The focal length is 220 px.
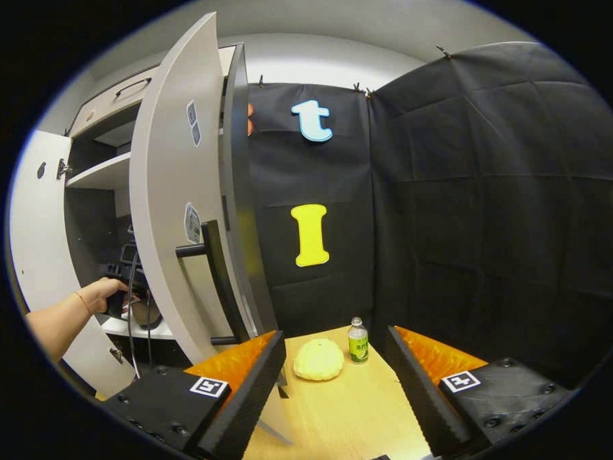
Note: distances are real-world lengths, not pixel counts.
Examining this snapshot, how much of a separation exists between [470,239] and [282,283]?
0.892 meters

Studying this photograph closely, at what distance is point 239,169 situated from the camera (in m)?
0.408

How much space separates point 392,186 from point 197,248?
3.301 ft

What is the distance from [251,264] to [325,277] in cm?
78.2

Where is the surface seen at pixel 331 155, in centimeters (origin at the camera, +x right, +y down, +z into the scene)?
(12.7, -44.6, 108.9)

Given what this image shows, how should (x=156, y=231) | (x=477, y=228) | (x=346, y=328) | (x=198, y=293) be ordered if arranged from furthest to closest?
1. (x=346, y=328)
2. (x=477, y=228)
3. (x=198, y=293)
4. (x=156, y=231)

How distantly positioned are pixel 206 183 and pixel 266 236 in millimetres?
787

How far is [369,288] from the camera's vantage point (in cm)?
122.8

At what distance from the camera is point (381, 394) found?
0.468 metres

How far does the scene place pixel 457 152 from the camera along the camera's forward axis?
598 mm

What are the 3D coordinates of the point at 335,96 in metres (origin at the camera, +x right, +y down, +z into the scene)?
(0.146, -0.917, 1.075)

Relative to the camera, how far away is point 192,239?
0.636 ft

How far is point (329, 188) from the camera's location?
1103 mm

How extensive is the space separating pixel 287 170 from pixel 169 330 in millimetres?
914

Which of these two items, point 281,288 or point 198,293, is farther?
point 281,288

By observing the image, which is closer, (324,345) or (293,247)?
(324,345)

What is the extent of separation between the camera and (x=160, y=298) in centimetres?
12.3

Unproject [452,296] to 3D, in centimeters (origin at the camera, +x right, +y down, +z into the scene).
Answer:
(57.6, 29.9, 69.0)

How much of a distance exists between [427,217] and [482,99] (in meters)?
0.596

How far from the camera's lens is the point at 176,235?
0.159 m

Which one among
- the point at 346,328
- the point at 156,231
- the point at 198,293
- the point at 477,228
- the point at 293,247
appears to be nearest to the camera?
the point at 156,231

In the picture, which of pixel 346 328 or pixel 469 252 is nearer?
pixel 469 252

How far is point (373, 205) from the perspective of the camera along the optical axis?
1.165m
